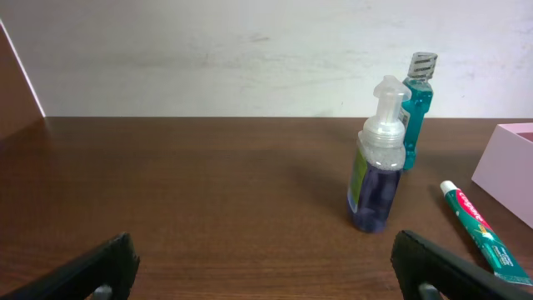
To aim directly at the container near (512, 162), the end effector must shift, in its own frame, down.
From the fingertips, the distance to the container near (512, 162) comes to 40.7 centimeters.
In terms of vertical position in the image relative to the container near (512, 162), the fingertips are further down.
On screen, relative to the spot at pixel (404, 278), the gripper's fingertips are higher.
